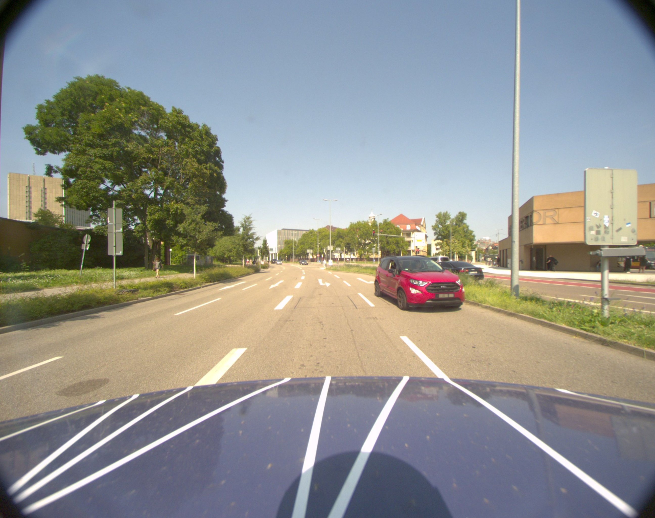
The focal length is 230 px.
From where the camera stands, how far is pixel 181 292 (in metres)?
12.6

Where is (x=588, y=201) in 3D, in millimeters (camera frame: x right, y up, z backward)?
(5362, 1242, -4752)

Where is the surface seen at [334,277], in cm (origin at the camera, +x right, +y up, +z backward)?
(51, -139, -1984)

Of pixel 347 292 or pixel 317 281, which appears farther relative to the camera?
pixel 317 281

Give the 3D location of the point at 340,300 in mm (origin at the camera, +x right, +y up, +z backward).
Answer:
(462, -1566, -9318)

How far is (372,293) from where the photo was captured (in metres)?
11.1

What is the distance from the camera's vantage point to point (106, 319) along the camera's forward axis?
719 centimetres

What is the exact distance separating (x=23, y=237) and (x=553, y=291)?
40551 mm

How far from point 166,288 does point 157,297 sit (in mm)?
1219

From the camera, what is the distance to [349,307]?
791cm

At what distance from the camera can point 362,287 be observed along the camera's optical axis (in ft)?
43.2

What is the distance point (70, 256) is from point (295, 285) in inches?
1006

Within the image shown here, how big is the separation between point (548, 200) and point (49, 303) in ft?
112

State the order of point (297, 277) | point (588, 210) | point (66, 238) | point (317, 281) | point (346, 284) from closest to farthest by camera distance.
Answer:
point (588, 210), point (346, 284), point (317, 281), point (297, 277), point (66, 238)

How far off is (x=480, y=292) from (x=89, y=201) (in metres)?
36.1

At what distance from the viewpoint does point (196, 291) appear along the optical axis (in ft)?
44.8

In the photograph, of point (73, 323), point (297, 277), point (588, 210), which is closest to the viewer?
point (588, 210)

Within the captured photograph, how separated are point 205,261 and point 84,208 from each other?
15881mm

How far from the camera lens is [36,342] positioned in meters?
5.16

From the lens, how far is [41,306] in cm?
663

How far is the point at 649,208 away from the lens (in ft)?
62.8

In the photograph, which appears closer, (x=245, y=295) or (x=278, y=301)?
(x=278, y=301)
